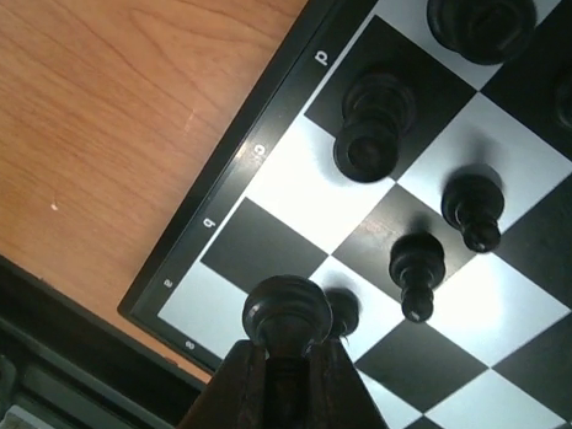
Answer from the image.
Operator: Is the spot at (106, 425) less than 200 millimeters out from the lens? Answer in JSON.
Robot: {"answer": false}
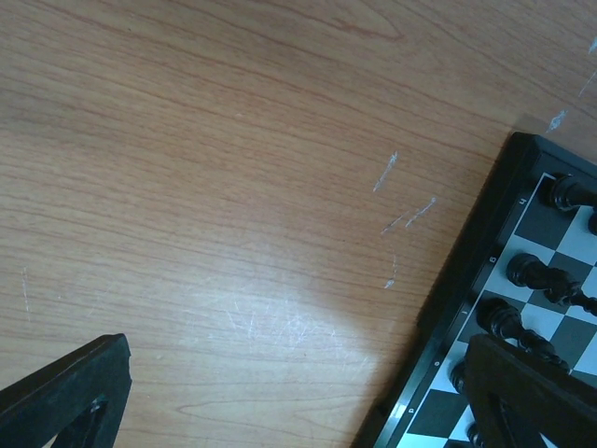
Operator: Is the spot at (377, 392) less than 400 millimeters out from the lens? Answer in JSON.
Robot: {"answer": true}
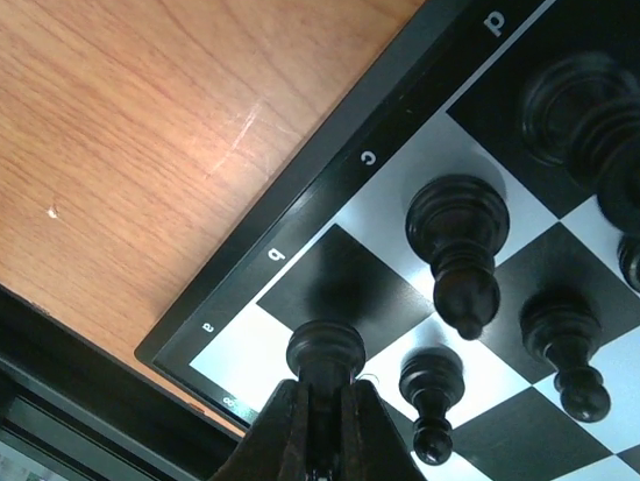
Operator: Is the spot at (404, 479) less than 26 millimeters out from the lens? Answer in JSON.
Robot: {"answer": false}
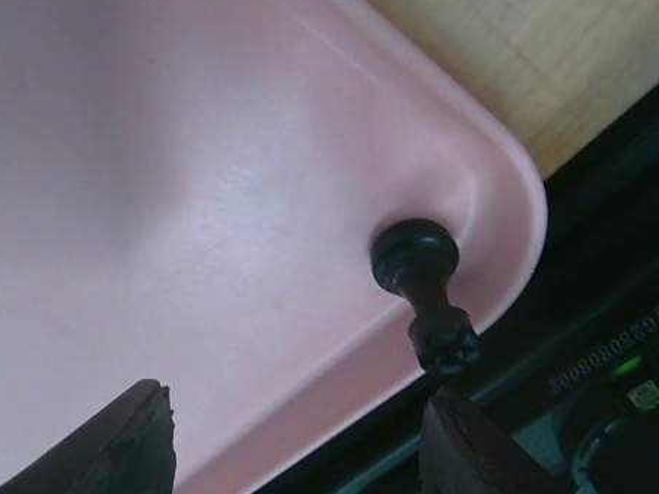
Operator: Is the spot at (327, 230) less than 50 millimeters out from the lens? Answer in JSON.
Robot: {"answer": false}
